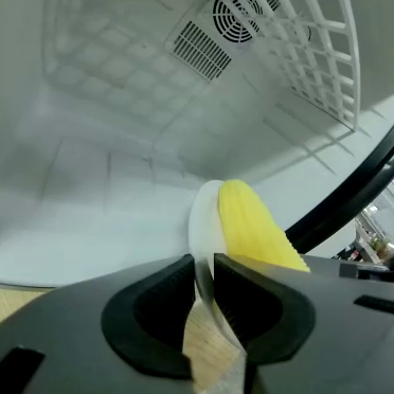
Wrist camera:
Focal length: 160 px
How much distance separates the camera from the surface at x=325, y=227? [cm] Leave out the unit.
21.7

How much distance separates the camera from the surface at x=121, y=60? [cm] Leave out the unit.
14.7

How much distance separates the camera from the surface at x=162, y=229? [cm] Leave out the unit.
17.8

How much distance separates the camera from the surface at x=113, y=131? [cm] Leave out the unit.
21.1

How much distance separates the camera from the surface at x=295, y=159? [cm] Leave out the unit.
23.8

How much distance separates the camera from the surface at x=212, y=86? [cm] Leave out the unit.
21.9

